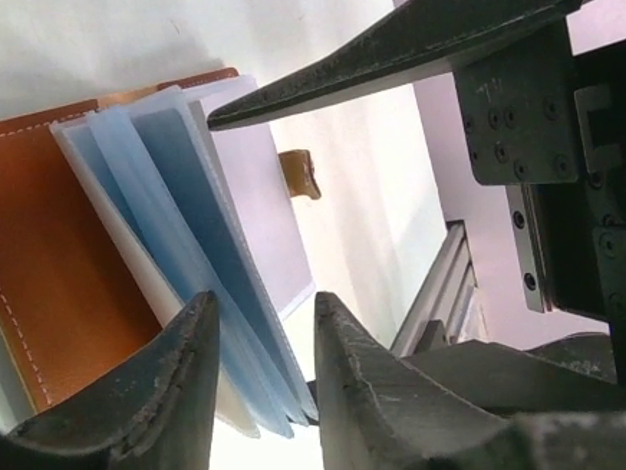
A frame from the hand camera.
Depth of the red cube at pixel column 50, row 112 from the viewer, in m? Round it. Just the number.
no red cube in view
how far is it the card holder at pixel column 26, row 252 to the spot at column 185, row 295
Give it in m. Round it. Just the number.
0.04
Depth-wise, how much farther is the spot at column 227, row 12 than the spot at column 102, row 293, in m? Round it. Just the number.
0.11
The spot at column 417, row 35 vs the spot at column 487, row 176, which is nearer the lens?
spot at column 417, row 35
